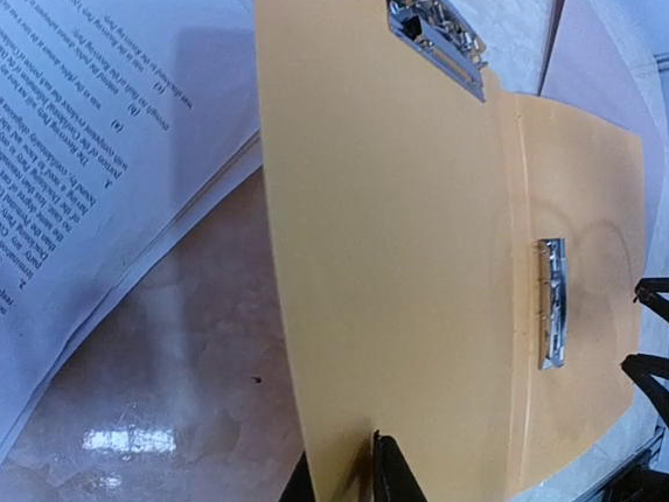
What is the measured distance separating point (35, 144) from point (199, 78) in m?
0.071

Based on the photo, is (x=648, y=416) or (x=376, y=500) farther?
(x=648, y=416)

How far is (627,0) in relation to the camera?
0.486 metres

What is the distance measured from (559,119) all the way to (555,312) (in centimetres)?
15.5

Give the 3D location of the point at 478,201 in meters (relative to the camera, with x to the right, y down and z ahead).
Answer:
(0.073, -0.025, 0.202)

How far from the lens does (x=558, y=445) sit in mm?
303

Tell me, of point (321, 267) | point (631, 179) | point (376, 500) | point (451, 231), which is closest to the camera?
point (376, 500)

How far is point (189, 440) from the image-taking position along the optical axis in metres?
0.151

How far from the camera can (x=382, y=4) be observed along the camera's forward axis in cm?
13.5

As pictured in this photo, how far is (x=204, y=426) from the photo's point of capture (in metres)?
0.154

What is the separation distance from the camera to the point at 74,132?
5.03 inches

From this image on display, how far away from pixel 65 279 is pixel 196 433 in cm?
8.0

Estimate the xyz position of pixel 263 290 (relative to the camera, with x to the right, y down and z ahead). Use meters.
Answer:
(-0.030, 0.016, 0.170)

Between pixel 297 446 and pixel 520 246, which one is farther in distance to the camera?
pixel 520 246

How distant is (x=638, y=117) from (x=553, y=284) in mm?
326

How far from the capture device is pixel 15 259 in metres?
0.115

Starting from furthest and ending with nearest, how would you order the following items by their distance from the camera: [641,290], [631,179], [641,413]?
[641,413]
[631,179]
[641,290]

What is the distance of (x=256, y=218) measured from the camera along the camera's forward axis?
0.556 ft

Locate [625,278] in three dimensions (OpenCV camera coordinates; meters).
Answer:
(0.311, 0.030, 0.366)

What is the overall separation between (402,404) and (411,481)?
0.065 metres

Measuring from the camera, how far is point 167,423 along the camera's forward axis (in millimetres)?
147

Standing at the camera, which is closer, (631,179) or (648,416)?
(631,179)

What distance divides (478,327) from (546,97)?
218 mm
